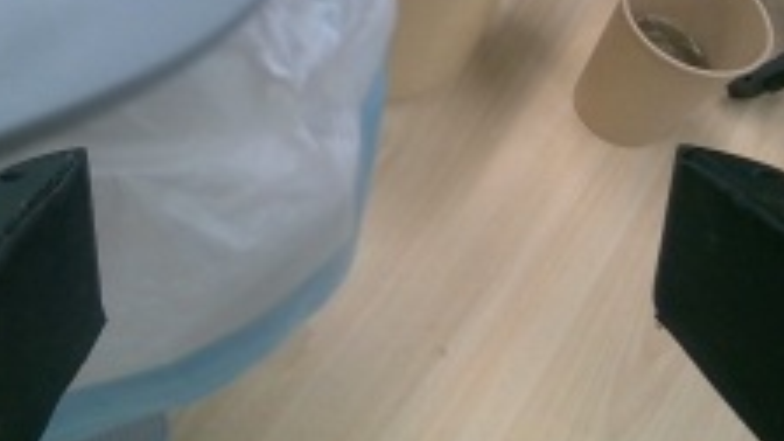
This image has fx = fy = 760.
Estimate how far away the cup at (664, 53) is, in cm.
37.1
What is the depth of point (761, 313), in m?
0.080
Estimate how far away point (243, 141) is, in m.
0.129
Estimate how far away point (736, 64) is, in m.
0.376
